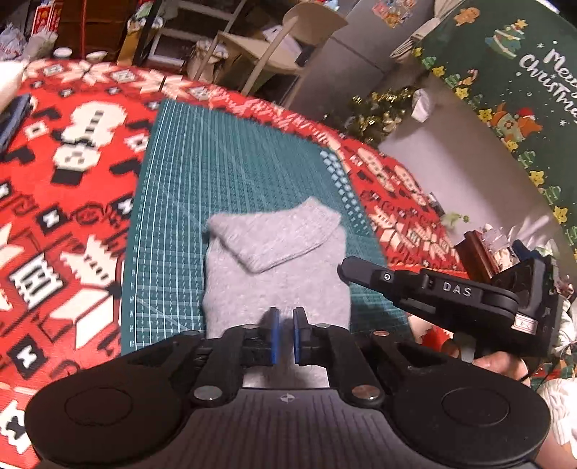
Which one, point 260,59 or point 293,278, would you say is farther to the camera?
point 260,59

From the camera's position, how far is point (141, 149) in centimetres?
22.9

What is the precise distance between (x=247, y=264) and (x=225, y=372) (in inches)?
4.57

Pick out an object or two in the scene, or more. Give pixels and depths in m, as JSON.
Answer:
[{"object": "grey garment", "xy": [278, 267], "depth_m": 0.191}, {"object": "red patterned tablecloth", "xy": [72, 180], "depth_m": 0.169}, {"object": "chair", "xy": [274, 47], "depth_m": 0.772}, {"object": "green cutting mat", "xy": [216, 173], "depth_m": 0.264}]

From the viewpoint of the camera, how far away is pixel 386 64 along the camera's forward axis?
1359 mm

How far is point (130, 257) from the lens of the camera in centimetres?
17.0

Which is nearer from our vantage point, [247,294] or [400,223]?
[247,294]

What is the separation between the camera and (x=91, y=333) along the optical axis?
0.130 meters

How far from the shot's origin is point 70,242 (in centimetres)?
14.8

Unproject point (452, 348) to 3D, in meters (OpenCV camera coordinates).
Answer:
(0.126, 0.074, 0.169)

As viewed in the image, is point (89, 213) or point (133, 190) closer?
point (89, 213)

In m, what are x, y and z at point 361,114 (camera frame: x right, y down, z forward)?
(0.459, -0.852, 1.477)

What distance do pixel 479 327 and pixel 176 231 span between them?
0.241 m

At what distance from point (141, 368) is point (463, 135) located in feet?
5.089

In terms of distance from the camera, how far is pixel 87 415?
40 millimetres

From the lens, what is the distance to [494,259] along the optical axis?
743mm

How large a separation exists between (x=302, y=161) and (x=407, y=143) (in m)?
1.382

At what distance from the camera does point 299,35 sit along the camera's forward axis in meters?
0.797
